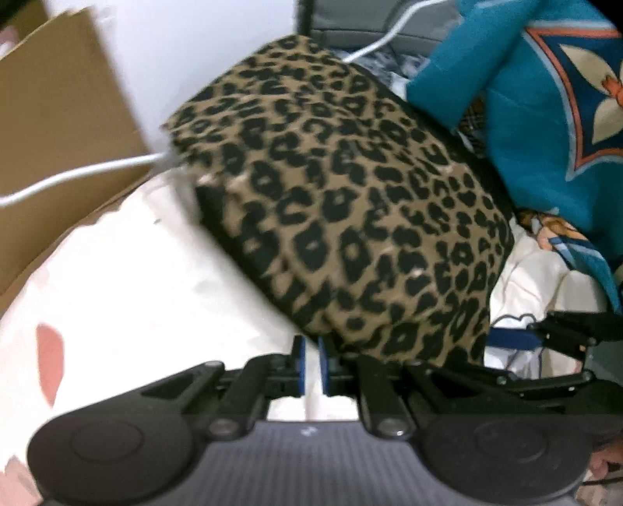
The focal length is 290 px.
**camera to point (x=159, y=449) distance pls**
46 mm

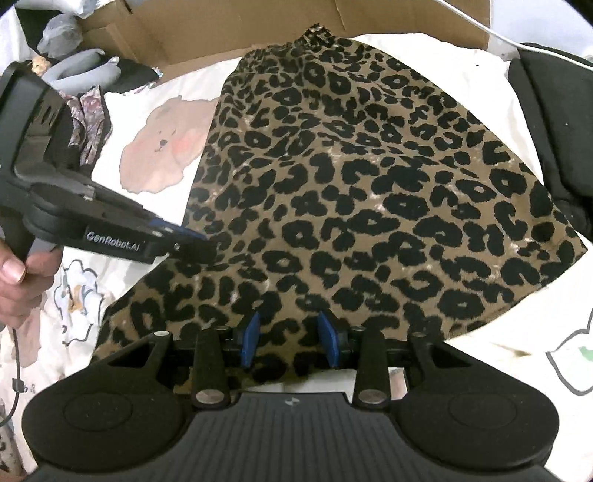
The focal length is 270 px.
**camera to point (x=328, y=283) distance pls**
177 mm

